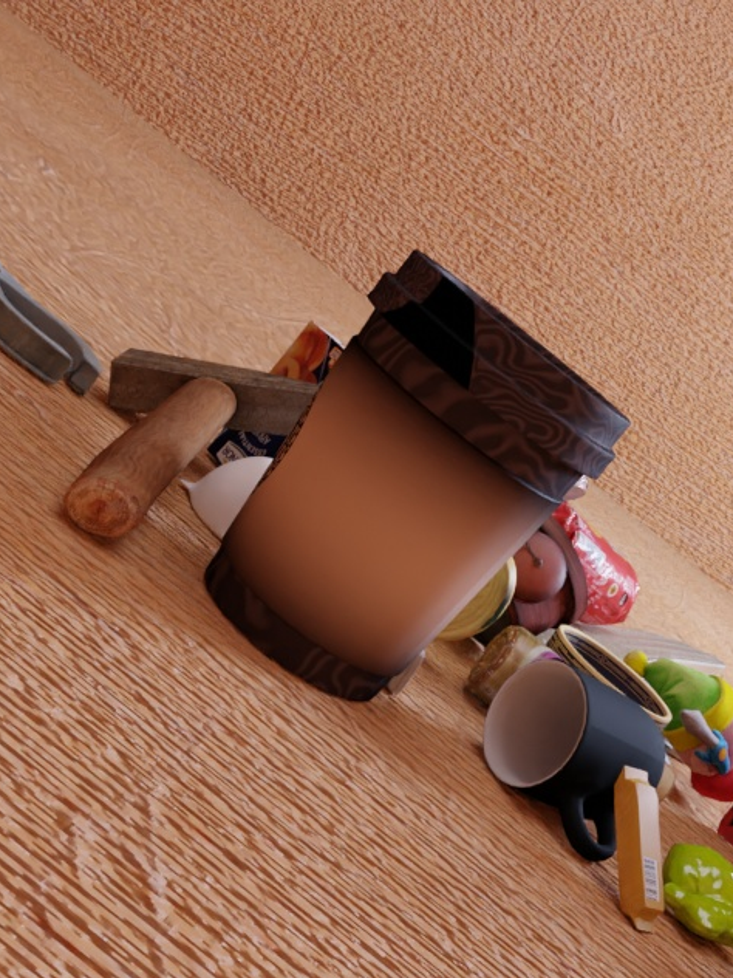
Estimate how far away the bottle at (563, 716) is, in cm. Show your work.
Opposite edges: (486, 712), (668, 713)
Real span parallel to the image plane ≈ 13.2 cm
Span in the image = √((668 - 486)² + (713 - 712)²) = 182 px
Focal length ≈ 1420 px
Depth = focal length × real span / span in the image = 1420 × 13.2 / 182 = 103.0 cm
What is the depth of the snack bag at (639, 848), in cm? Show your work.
Opposite edges: (635, 768), (641, 931)
Real span parallel to the image plane ≈ 9.9 cm
Span in the image = √((641 - 635)² + (931 - 768)²) = 163 px
Depth = focal length × real span / span in the image = 1420 × 9.9 / 163 = 86.2 cm
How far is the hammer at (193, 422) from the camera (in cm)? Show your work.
Opposite edges: (80, 530), (316, 383)
Real span parallel to the image plane ≈ 17.5 cm
Span in the image = √((316 - 80)² + (530 - 383)²) = 278 px
Depth = focal length × real span / span in the image = 1420 × 17.5 / 278 = 89.4 cm
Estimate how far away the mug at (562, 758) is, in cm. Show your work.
Opposite edges: (501, 686), (656, 783)
Real span parallel to the image plane ≈ 11.7 cm
Span in the image = √((656 - 501)² + (783 - 686)²) = 183 px
Depth = focal length × real span / span in the image = 1420 × 11.7 / 183 = 90.8 cm
